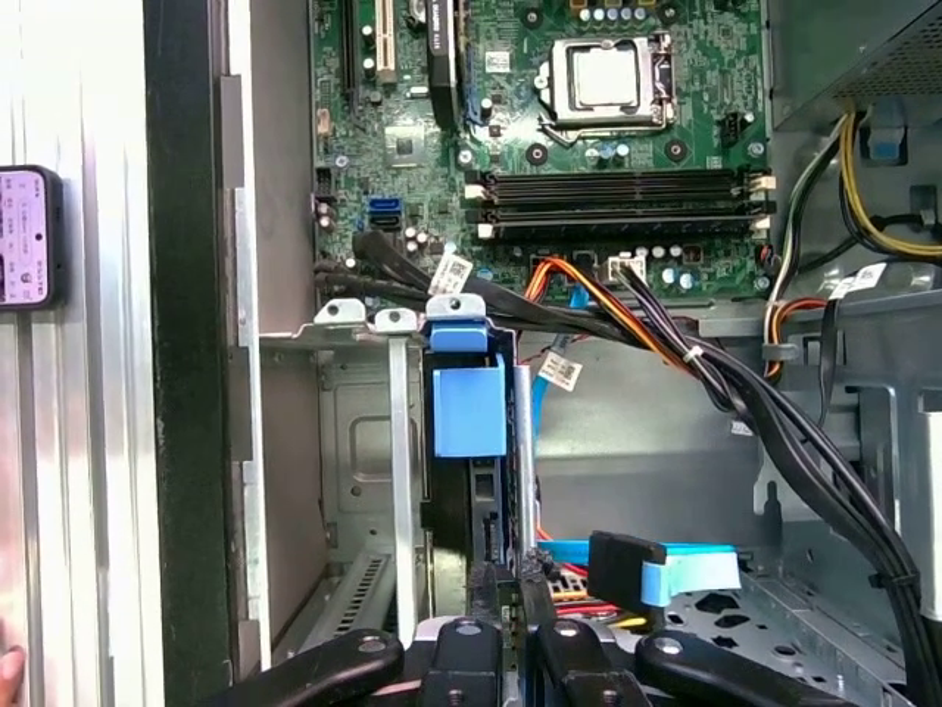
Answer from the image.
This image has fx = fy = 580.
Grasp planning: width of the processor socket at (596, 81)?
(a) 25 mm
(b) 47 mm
b

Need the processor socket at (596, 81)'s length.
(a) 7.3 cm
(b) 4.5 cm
a

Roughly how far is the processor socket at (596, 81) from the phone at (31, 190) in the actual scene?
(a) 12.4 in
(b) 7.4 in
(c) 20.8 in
a

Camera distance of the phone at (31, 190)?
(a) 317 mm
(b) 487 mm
a

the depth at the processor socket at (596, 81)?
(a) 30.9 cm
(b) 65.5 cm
a

